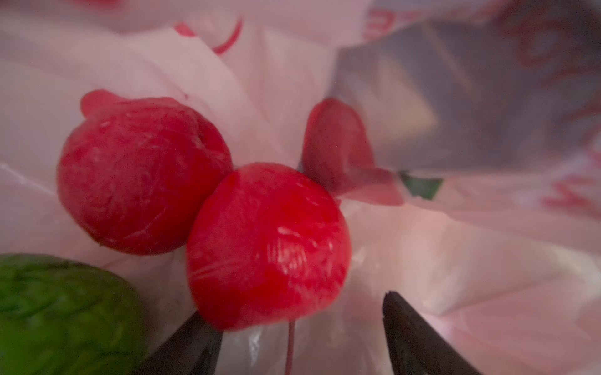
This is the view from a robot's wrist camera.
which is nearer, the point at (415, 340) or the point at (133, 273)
point at (415, 340)
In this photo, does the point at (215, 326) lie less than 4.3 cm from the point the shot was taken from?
No
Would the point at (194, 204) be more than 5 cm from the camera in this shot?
Yes
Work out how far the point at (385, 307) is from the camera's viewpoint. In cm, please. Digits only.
9.1
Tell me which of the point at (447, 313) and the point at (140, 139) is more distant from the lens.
point at (447, 313)
